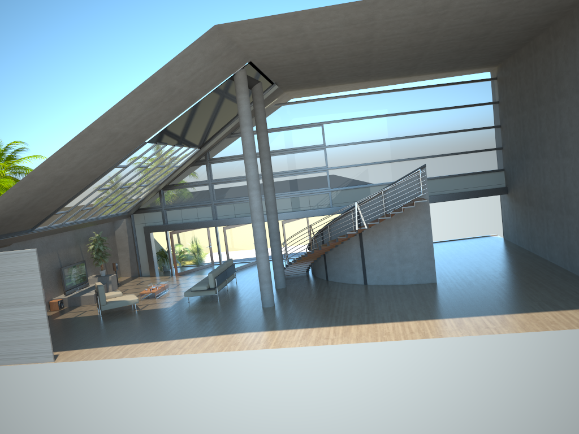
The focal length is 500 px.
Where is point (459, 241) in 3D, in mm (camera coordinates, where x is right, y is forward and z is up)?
(7564, 22323, -1070)

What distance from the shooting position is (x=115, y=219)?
21302 millimetres

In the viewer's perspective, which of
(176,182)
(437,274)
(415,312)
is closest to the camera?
(415,312)

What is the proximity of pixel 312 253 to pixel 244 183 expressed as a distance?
6.00 m

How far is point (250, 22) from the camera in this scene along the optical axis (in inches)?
424

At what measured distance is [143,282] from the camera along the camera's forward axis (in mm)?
21315

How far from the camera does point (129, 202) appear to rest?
20433mm

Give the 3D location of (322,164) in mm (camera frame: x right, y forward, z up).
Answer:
(1330, 20515, 2163)

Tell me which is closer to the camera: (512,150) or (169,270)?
(512,150)

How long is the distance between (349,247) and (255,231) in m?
3.45

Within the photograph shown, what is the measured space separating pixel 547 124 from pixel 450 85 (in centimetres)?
563

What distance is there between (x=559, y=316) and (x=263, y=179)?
31.4 ft

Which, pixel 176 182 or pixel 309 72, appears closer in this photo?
pixel 309 72

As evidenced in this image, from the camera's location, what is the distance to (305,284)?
17.2 meters

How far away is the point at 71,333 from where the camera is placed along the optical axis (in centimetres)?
1441

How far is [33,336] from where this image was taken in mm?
12036

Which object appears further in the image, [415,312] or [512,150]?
[512,150]

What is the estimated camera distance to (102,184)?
624 inches

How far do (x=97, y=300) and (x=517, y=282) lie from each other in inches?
504

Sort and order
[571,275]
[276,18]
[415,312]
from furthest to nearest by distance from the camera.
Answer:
[571,275]
[415,312]
[276,18]

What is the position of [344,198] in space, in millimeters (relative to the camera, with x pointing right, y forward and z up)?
(2241, 20599, 755)

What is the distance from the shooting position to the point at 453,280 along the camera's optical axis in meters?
15.4

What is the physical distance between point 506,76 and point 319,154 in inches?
303
